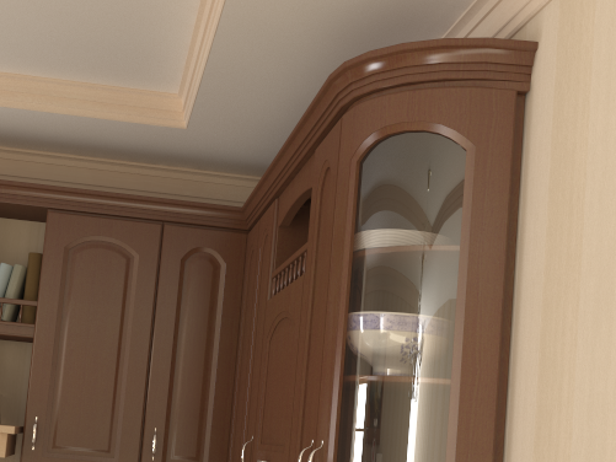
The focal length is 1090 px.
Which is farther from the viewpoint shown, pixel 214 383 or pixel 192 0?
pixel 214 383

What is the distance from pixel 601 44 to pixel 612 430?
2.13 feet

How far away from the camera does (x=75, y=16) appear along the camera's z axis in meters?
2.98

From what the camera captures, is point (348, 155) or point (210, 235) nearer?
point (348, 155)

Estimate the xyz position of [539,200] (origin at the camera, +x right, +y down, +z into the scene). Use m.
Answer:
(0.43, -0.05, 2.06)

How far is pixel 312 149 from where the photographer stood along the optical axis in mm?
2765

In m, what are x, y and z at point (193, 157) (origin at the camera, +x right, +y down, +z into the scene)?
(-0.42, -0.26, 3.97)

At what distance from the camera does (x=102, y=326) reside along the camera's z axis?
372 cm

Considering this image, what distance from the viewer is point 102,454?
3.65 meters

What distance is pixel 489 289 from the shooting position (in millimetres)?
2094

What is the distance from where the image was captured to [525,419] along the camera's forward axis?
1980 millimetres

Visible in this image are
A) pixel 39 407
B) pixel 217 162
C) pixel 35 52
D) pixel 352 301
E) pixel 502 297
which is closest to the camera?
pixel 502 297

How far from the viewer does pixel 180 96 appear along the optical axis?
140 inches

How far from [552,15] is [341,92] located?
498 mm

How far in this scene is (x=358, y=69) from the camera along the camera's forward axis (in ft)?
7.60

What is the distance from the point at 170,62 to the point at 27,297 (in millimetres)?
1038

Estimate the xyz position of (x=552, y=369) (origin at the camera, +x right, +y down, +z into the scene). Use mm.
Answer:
(420, 239, 1893)

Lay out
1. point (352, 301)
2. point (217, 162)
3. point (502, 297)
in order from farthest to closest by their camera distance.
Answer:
1. point (217, 162)
2. point (352, 301)
3. point (502, 297)

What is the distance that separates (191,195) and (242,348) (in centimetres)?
72

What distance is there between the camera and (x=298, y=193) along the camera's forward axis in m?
2.97

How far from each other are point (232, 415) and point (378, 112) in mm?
1739

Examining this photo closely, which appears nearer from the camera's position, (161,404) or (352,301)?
(352,301)

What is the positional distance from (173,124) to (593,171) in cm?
200
